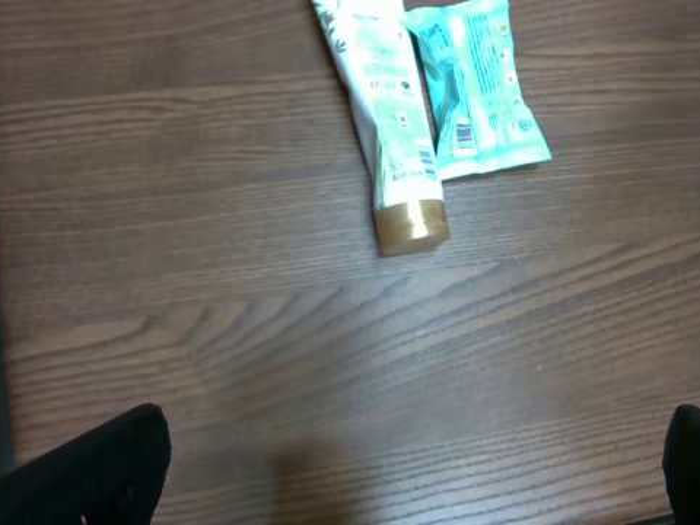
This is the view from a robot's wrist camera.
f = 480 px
The up/down move of the end effector in its own frame that lines it up with the green packet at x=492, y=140 is 0.2 cm up.
The horizontal offset in the image from the tool tip to the tube at x=369, y=43 is 2.7 cm to the left.
With respect to the fingers, the green packet is located on the right.
In camera coordinates, the tube at x=369, y=43 has a depth of 32.7 cm.
To line up on the tube at x=369, y=43, the camera view shows the gripper should go up.
Only counting the approach direction, the green packet is forward of the fingertip plane by 27.4 cm.
